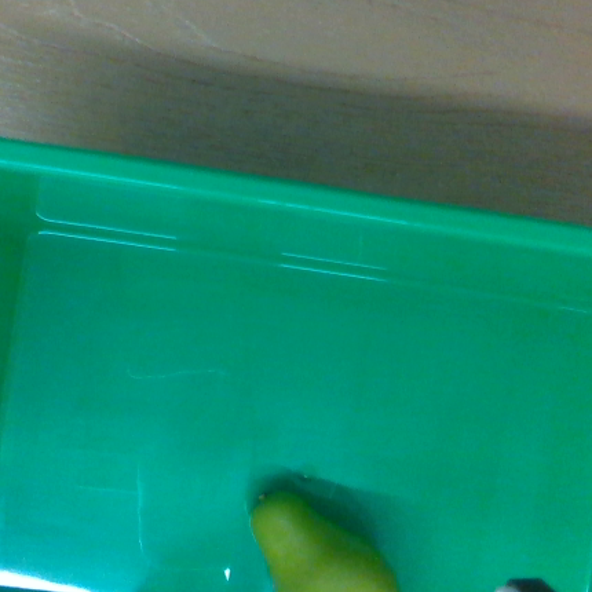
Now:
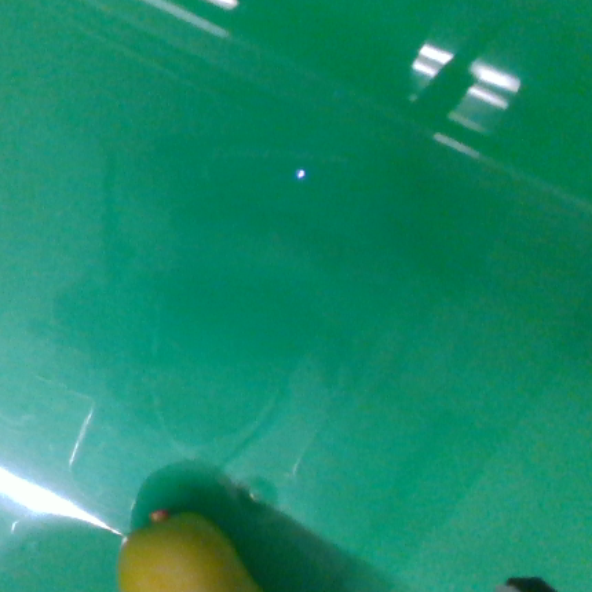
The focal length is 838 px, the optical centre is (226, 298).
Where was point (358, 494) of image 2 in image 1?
[361, 460]
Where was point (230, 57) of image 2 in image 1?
[233, 269]
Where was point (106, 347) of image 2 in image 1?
[214, 425]
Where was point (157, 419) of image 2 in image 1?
[250, 453]
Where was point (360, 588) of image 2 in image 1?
[377, 508]
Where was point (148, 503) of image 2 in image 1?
[257, 497]
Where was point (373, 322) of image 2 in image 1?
[340, 372]
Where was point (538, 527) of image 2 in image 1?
[455, 449]
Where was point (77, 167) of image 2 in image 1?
[176, 342]
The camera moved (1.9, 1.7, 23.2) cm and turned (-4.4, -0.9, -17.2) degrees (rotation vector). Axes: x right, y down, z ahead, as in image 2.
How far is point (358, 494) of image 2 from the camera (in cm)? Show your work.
In image 1: (361, 460)
Lens distortion: small
With the camera's turn undone = (361, 460) rotated by (4.4, 0.9, 17.2) degrees = (329, 429)
Parallax in y = 429 - 494 = -65 px
Pixels from centre = 429 - 298 = 131 px
Depth = (focal length * move down - pixels from centre * move ahead) / parallax = (838 * 1.7 - 131 * 23.2) / (-65) = (1424.6 - 3039.2) / (-65) = -1614.6 / (-65) = 24.8 cm
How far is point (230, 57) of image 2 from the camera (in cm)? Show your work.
In image 1: (233, 269)
Lens distortion: small
With the camera's turn undone = (233, 269) rotated by (4.4, 0.9, 17.2) degrees = (264, 211)
Parallax in y = 211 - 57 = 154 px
Pixels from centre = 211 - 298 = -87 px
Depth = (focal length * move down - pixels from centre * move ahead) / parallax = (838 * 1.7 - (-87) * 23.2) / 154 = (1424.6 - (-2018.4)) / 154 = 3443 / 154 = 22.4 cm
